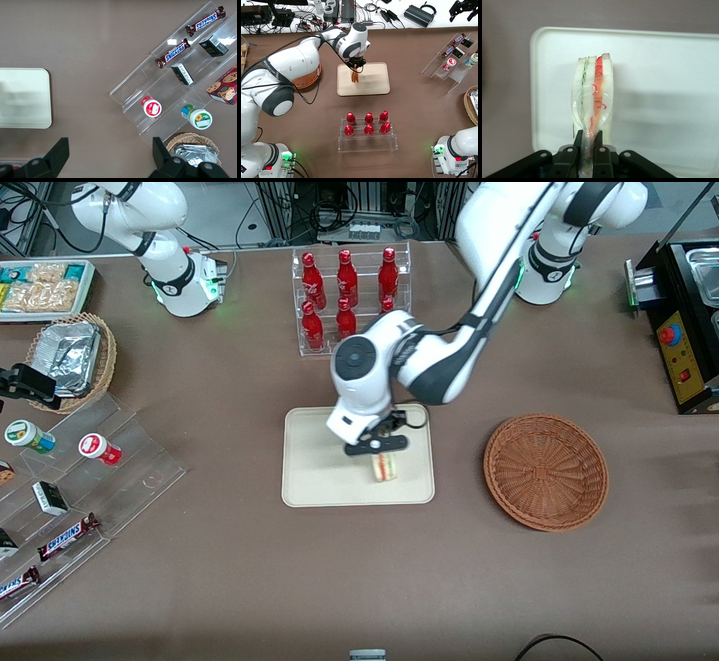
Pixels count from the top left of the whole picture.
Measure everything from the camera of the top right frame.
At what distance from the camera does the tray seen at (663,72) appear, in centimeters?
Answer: 26.9 cm
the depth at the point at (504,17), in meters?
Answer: 0.288 m
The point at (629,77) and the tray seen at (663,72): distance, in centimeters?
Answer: 6.1 cm
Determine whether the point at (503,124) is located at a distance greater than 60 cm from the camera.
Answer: no
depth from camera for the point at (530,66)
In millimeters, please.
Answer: 297 mm
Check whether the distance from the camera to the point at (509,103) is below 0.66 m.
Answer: yes
